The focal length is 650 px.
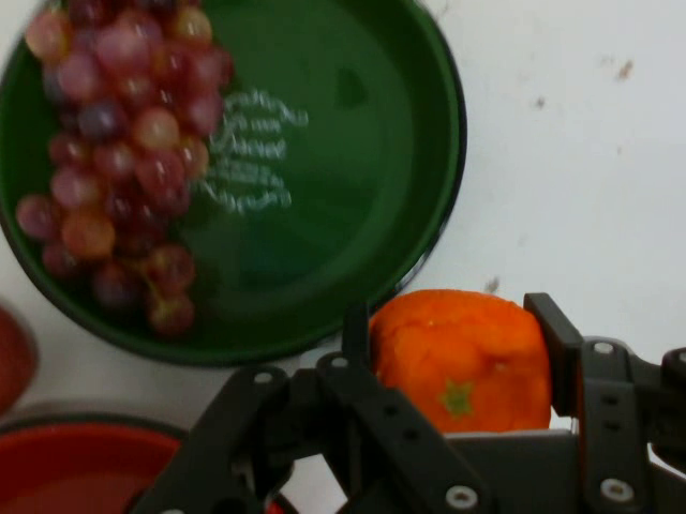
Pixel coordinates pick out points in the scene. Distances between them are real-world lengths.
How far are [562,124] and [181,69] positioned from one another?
0.188 meters

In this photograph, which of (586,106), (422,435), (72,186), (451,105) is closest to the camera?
(422,435)

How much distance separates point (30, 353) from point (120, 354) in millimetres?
39

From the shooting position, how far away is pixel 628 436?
0.105m

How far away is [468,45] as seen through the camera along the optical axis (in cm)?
33.7

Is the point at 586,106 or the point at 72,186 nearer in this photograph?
the point at 72,186

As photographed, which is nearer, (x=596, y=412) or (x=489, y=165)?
(x=596, y=412)

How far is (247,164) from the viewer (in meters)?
0.327

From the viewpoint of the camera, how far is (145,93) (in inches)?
11.05

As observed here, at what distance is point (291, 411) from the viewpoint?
0.138m

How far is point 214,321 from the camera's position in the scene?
12.24 inches

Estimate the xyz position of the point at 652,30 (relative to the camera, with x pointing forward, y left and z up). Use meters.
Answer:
(0.338, -0.159, 0.117)

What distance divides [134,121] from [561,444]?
229 mm

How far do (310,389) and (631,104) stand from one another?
26.6 centimetres

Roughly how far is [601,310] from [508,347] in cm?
17.7

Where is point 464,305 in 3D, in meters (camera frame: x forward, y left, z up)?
(0.177, -0.033, -0.014)

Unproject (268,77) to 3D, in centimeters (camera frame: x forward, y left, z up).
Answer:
(33.3, 3.8, 9.2)

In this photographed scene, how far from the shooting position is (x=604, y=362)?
138 mm

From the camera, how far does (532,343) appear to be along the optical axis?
16.3cm

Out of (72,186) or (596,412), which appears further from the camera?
(72,186)

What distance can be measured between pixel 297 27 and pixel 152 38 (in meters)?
0.082

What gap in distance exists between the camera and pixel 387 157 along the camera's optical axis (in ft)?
1.069

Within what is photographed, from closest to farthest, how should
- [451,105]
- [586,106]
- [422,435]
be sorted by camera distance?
1. [422,435]
2. [451,105]
3. [586,106]
